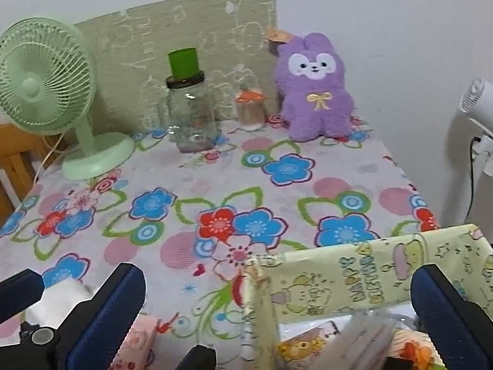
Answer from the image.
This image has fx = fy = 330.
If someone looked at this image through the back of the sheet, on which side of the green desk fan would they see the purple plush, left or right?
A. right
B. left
B.
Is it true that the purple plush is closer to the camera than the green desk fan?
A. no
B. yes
A.
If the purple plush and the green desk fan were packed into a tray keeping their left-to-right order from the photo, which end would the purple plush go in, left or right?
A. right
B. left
A.
